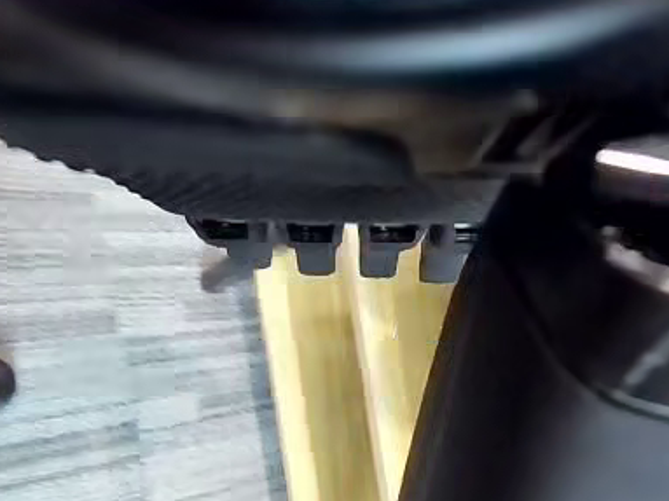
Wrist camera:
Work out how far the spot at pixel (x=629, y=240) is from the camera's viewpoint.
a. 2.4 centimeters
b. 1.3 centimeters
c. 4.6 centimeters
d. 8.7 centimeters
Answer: c. 4.6 centimeters
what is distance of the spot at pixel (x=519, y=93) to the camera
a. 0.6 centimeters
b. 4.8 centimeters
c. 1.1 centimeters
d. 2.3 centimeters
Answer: b. 4.8 centimeters
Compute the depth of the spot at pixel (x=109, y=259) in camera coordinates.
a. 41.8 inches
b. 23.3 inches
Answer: b. 23.3 inches
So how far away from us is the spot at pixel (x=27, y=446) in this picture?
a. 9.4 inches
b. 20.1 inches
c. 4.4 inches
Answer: b. 20.1 inches
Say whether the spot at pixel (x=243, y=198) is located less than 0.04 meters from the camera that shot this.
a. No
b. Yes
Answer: a. No
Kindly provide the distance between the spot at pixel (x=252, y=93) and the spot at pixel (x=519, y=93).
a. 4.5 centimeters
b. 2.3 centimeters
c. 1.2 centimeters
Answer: b. 2.3 centimeters
